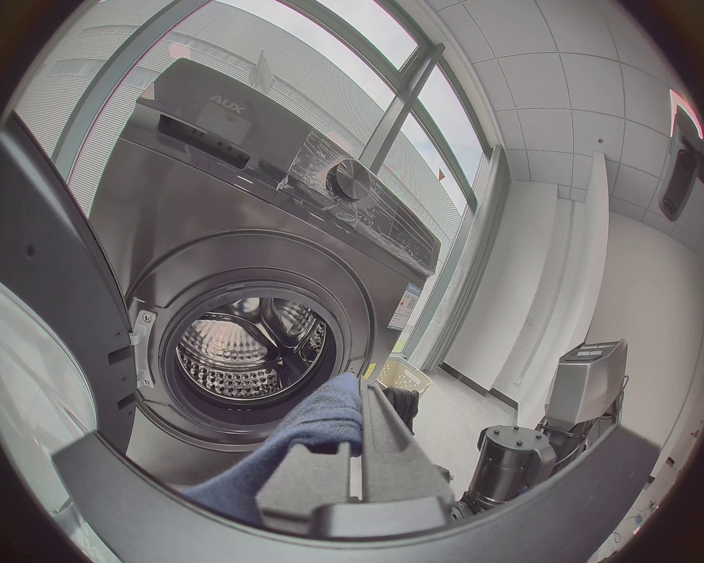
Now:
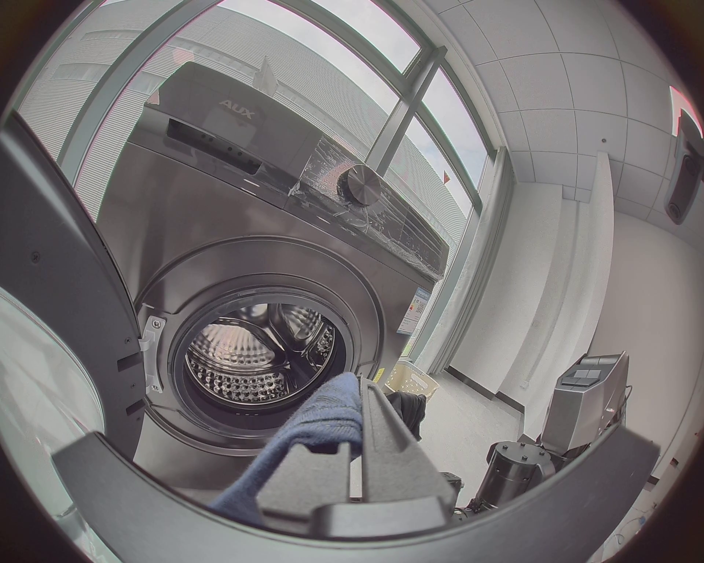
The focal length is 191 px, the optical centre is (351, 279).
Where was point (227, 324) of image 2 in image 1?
[220, 319]
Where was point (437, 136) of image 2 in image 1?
[433, 134]
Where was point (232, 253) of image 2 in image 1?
[221, 247]
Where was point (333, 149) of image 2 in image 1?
[322, 144]
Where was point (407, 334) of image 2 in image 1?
[398, 330]
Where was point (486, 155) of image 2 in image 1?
[482, 153]
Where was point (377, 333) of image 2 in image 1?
[367, 329]
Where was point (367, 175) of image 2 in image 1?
[356, 170]
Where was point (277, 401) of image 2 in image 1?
[269, 396]
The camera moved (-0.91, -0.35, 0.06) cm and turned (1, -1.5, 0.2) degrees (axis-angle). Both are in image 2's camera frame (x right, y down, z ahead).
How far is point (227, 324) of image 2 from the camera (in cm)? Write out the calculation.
Same point in image 1: (220, 319)
Lens distortion: too large to triangulate
Estimated depth ≈ 47.8 cm
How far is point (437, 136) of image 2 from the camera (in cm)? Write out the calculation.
Same point in image 1: (433, 134)
Lens distortion: too large to triangulate
Estimated depth ≈ 115.3 cm
